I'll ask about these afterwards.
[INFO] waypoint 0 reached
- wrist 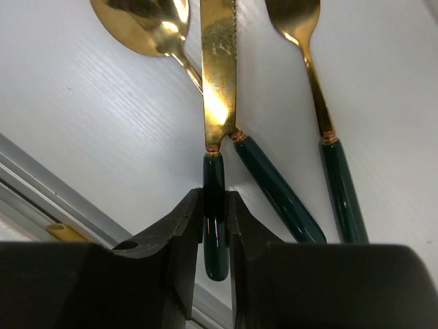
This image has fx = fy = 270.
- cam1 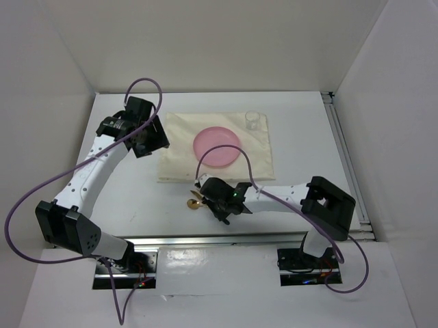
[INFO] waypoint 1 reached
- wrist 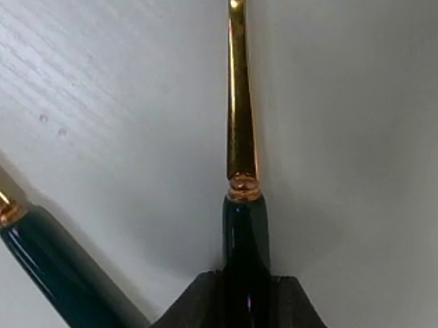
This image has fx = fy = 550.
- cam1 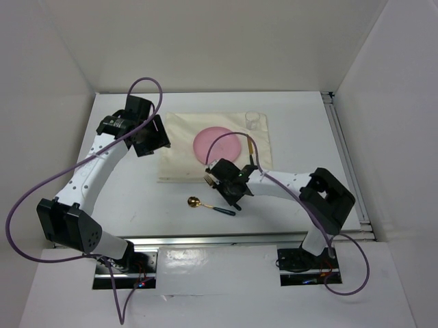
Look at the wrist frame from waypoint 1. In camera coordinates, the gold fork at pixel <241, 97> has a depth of 125 mm.
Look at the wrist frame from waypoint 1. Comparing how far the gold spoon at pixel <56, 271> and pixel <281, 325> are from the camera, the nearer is pixel <281, 325>.
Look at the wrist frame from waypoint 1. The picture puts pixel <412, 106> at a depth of 125 mm.
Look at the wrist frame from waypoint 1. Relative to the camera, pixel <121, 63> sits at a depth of 126 mm.
